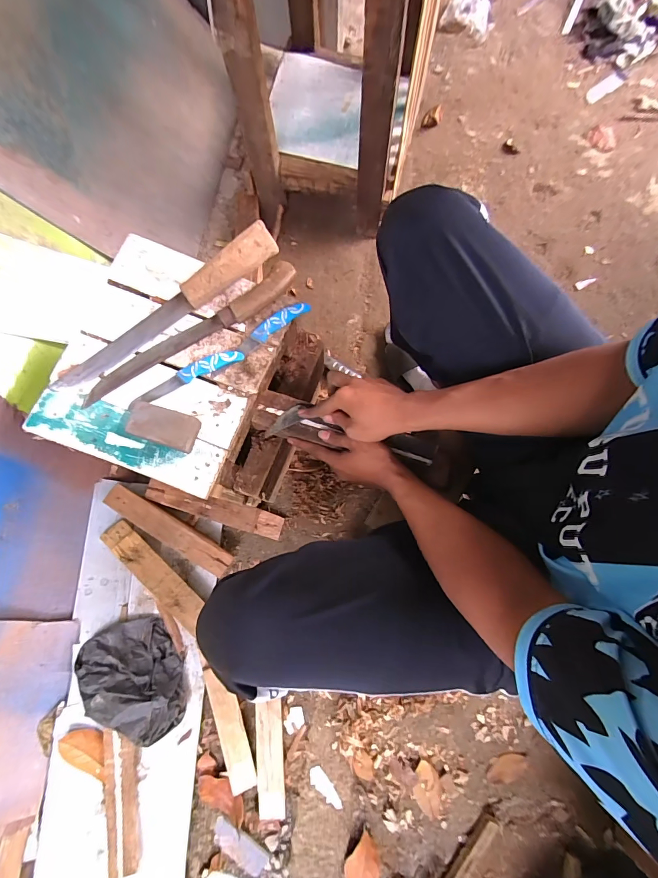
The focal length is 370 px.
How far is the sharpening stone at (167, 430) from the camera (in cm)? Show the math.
Edge pixels: (128, 415), (197, 436)
Physical span ≈ 10.0 cm
Span in the image = sqrt((197 - 128)^2 + (436 - 415)^2) = 72 px
Distance = focal length * physical span / span in the image = 370 * 10.0 / 72 = 51.4 cm
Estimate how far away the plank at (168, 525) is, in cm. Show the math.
Edge pixels: (109, 493), (229, 569)
Physical span ≈ 30.4 cm
Span in the image = sqrt((229 - 109)^2 + (569 - 493)^2) = 142 px
Distance = focal length * physical span / span in the image = 370 * 30.4 / 142 = 79.2 cm
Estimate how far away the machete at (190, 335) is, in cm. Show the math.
Edge pixels: (84, 407), (294, 268)
Physical span ≈ 36.4 cm
Span in the image = sqrt((294 - 84)^2 + (407 - 268)^2) = 252 px
Distance = focal length * physical span / span in the image = 370 * 36.4 / 252 = 53.4 cm
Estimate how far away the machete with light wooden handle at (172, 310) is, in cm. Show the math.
Edge pixels: (73, 386), (269, 231)
Physical span ≈ 35.9 cm
Span in the image = sqrt((269 - 73)^2 + (386 - 231)^2) = 250 px
Distance = focal length * physical span / span in the image = 370 * 35.9 / 250 = 53.1 cm
